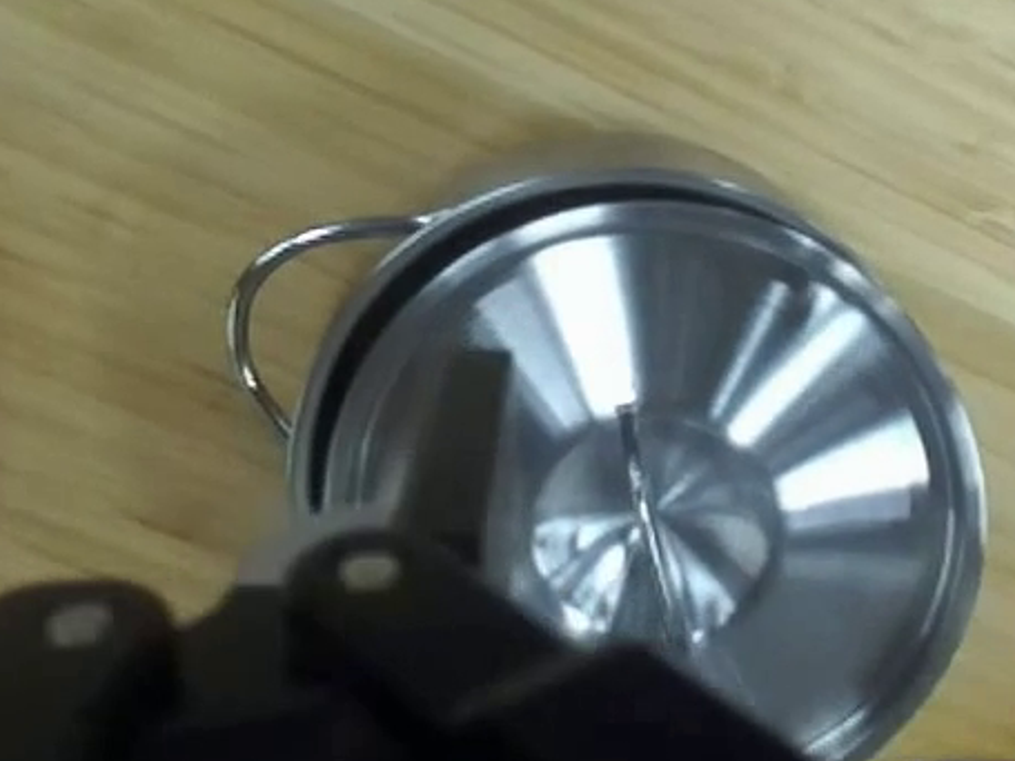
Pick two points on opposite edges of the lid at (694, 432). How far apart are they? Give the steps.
Actual size ≈ 12.6 cm
Edge pixels: (413, 292), (978, 574)
Size in the image = √((978 − 413)² + (574 − 292)²) = 631 px
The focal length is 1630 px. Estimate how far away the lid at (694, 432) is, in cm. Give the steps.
Depth = focal length × actual size ÷ size in the image = 1630 × 12.6 ÷ 631 = 32.5 cm
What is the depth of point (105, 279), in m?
0.34
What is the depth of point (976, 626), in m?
0.38
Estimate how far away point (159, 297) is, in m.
0.34
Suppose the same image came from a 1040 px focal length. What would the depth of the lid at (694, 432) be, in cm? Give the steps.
Depth = focal length × actual size ÷ size in the image = 1040 × 12.6 ÷ 631 = 20.8 cm
